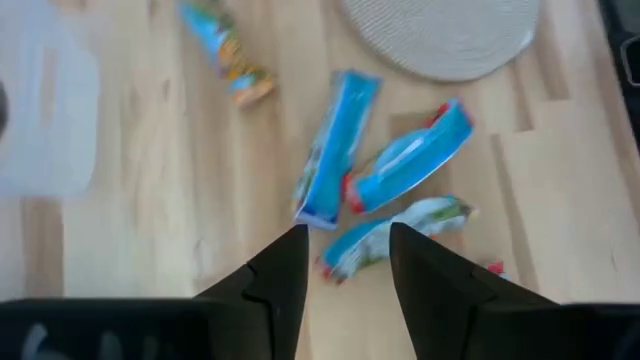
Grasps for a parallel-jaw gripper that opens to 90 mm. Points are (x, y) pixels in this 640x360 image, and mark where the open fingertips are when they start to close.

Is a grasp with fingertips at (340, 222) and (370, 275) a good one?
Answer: Yes

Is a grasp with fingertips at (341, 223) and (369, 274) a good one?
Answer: Yes

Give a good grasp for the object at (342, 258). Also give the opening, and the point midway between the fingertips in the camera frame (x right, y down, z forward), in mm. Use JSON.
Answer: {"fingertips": [[336, 219], [367, 280]], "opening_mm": 53, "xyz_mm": [23, 51, 251]}

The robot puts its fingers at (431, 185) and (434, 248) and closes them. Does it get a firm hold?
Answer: Yes

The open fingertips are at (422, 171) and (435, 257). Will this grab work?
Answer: No

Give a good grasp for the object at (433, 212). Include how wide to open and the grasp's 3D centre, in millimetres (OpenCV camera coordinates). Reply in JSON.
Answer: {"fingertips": [[402, 246], [453, 181]], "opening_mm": 70, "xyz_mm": [86, 24, 262]}

